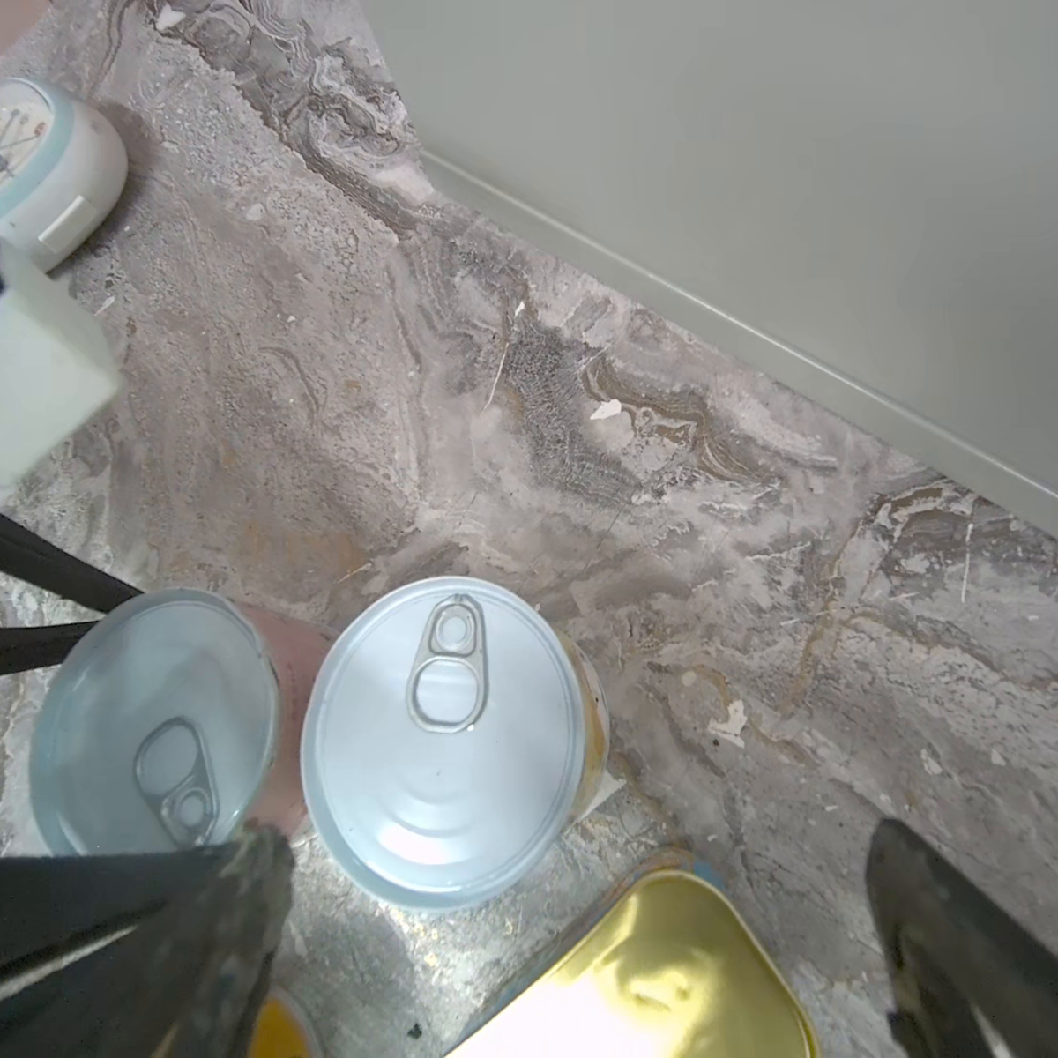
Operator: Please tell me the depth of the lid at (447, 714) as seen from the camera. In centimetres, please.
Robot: Depth: 15.3 cm.
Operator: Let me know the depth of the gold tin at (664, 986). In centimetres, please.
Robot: Depth: 13.7 cm.
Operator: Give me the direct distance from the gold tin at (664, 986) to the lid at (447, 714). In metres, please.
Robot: About 0.078 m, straight-line.
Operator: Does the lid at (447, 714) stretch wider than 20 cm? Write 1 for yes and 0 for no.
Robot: 0
